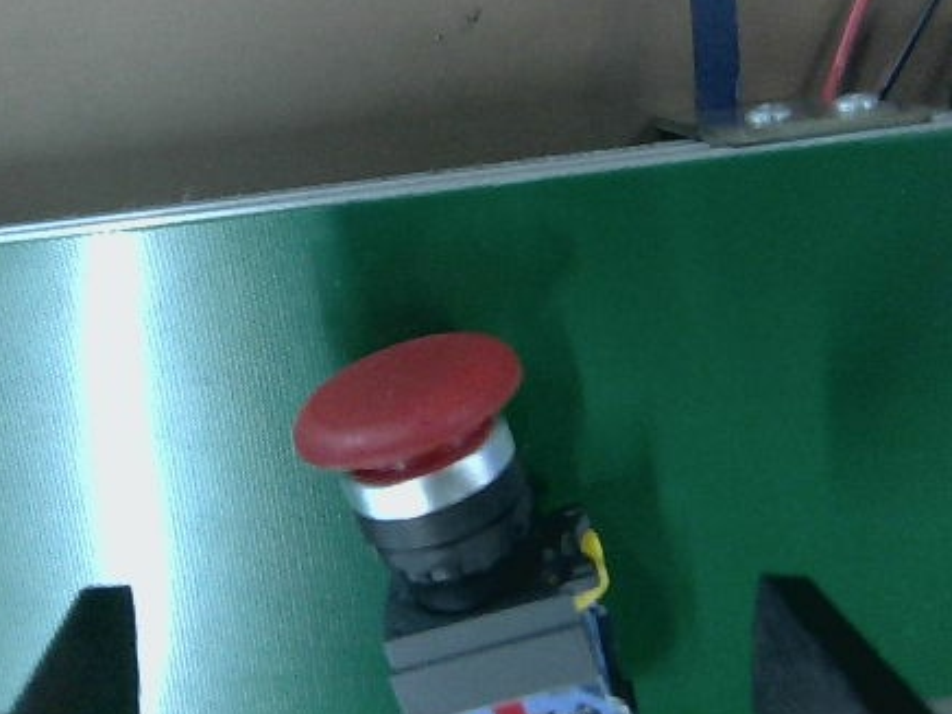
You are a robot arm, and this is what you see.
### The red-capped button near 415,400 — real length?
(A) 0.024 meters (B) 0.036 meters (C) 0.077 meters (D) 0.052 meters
(B) 0.036 meters

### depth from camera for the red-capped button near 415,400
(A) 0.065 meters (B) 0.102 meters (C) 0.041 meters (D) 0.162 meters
(D) 0.162 meters

